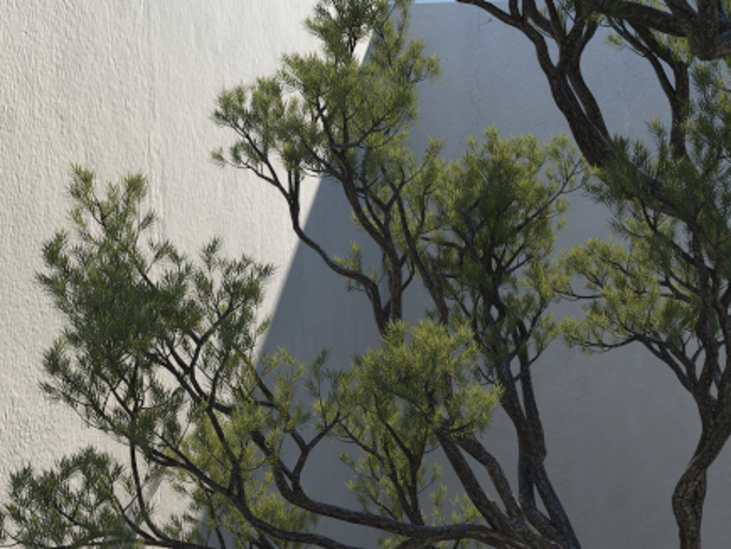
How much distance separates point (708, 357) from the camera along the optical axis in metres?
2.92

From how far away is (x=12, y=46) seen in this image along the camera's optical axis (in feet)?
10.0

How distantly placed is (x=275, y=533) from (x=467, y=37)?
401 centimetres

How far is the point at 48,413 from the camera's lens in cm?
315

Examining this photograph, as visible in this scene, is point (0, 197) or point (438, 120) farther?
point (438, 120)

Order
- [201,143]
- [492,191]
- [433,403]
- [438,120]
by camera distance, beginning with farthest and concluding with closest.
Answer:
[438,120] → [201,143] → [492,191] → [433,403]

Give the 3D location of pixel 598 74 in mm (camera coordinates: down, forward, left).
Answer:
(-839, 6322, -986)

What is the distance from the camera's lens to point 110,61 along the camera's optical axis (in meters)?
3.54

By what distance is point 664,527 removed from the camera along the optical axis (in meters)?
6.13

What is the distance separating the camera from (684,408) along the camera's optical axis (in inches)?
242

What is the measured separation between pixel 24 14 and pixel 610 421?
3.72 m

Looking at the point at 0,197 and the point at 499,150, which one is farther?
the point at 499,150

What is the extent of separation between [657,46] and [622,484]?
10.8 feet

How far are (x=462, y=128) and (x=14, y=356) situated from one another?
12.1 feet

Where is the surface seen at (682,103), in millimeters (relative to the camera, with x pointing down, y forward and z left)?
(-334, 2910, -621)

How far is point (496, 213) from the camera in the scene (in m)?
4.08

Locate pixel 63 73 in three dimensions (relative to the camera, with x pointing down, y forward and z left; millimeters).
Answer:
(-422, 3288, 636)

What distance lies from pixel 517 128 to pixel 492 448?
1.37m

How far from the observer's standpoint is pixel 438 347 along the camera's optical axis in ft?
8.94

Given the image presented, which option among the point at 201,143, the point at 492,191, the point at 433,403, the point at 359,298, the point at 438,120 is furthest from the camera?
the point at 438,120

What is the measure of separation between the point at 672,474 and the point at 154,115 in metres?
3.19

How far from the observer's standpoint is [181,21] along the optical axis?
13.2ft

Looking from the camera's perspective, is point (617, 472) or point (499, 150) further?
point (617, 472)
